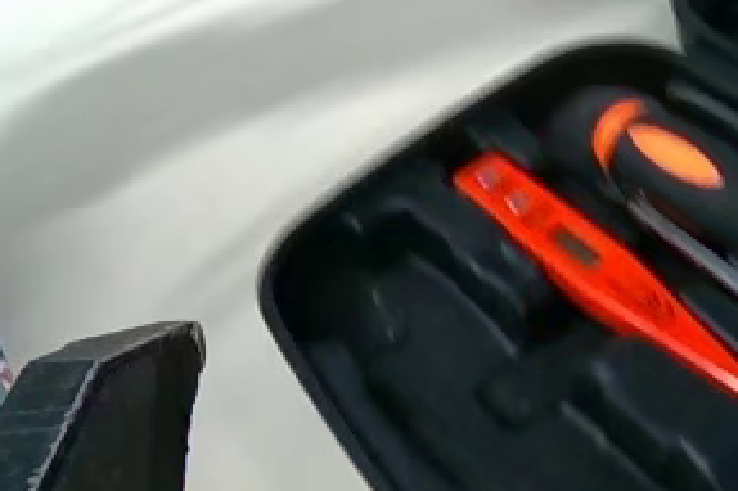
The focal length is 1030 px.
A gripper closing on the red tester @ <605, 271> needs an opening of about 1.8 cm.
